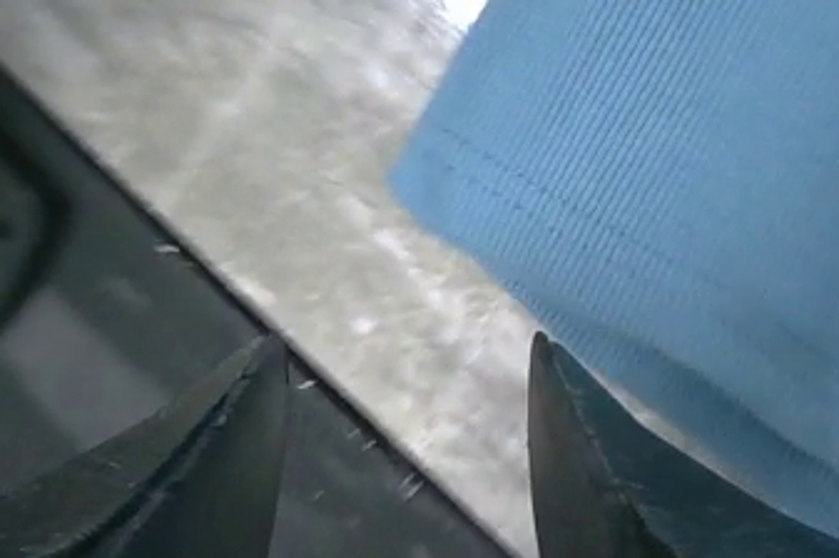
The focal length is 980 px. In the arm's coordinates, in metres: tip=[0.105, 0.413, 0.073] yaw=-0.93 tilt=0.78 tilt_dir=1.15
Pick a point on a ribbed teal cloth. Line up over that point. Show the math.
Ribbed teal cloth: at (820, 113)
Where the gripper would land: (514, 294)
Error right in the picture ≈ 0.052 m
Error up in the picture ≈ 0.036 m
Picture right, in the arm's axes = (cos(yaw), sin(yaw)) = (cos(-0.93), sin(-0.93)) = (0.598, -0.802)
Picture up, in the arm's axes = (-sin(yaw), cos(yaw)) = (0.802, 0.598)
Move = error right × picture right + error up × picture up = 0.052 × (0.598, -0.802) + 0.036 × (0.802, 0.598) = (0.060, -0.020) m
Target = tip + move = (0.105, 0.413) + (0.060, -0.020) = (0.165, 0.393) m
Length of the move = √(0.060² + (-0.020)²) = 0.063 m
Lined up already (within 0.02 m)? 0.063 ≥ 0.02, so no
